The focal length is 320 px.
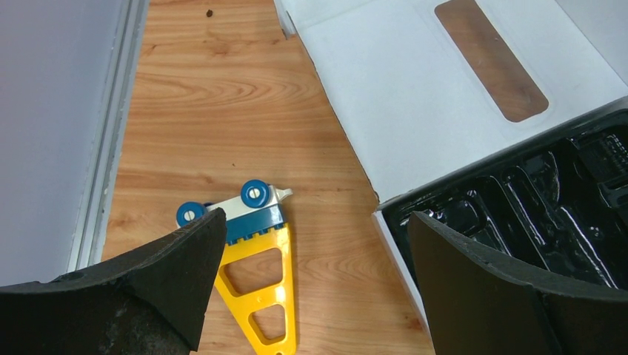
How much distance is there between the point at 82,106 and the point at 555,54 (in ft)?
1.831

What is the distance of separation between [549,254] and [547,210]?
40 millimetres

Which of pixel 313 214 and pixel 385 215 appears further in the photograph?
pixel 313 214

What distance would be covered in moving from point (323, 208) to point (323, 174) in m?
0.037

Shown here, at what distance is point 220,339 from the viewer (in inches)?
12.88

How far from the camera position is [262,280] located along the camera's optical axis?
0.337 m

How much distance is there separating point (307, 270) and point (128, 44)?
396mm

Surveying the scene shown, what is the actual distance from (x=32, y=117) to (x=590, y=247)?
1.895ft

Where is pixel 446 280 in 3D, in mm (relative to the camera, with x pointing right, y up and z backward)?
(42, -34, -107)

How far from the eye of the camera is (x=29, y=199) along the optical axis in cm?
35.3

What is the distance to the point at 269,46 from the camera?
0.399 metres

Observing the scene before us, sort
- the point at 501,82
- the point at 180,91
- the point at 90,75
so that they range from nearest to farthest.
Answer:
the point at 501,82 → the point at 180,91 → the point at 90,75

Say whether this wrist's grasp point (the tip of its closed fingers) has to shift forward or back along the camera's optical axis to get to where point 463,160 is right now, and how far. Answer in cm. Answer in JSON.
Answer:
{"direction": "forward", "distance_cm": 13.9}

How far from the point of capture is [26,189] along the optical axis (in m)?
0.349

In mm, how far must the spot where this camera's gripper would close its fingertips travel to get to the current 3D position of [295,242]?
202

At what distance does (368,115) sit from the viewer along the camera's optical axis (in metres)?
0.309

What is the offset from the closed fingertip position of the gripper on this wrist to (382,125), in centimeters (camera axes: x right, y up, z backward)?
(6.1, 7.0, -15.5)

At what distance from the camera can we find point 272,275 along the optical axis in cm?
33.7

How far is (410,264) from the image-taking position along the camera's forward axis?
273mm

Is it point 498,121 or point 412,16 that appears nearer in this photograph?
point 498,121

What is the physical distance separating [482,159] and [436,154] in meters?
0.041

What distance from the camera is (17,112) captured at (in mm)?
337

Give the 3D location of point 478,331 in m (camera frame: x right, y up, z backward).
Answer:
(0.043, -0.041, -0.086)

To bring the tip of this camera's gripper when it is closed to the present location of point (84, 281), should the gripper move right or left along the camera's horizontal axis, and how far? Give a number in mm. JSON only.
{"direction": "left", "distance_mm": 50}

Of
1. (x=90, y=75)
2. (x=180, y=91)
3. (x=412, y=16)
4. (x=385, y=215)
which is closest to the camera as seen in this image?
(x=385, y=215)

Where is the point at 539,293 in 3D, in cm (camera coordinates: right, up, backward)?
(4.4, -2.2, -6.3)

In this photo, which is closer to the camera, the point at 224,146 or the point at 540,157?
the point at 540,157
